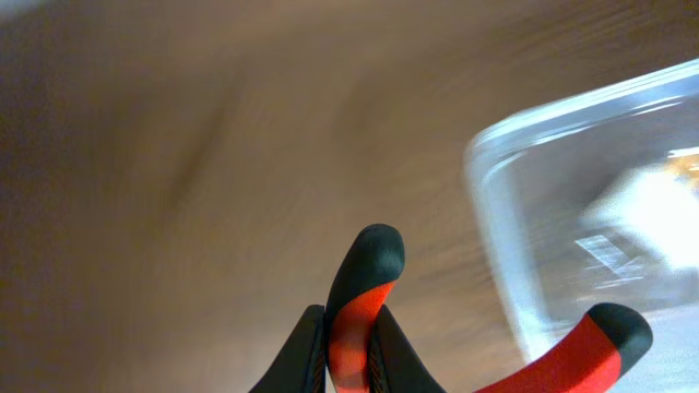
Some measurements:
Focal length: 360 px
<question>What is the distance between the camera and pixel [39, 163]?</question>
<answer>37.6 cm</answer>
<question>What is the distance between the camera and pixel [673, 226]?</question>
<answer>27.9 cm</answer>
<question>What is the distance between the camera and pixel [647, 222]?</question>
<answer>28.2 cm</answer>
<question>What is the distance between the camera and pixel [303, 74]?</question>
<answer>33.0 cm</answer>
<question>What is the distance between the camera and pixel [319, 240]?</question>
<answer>32.5 cm</answer>
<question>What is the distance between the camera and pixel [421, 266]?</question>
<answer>31.0 cm</answer>
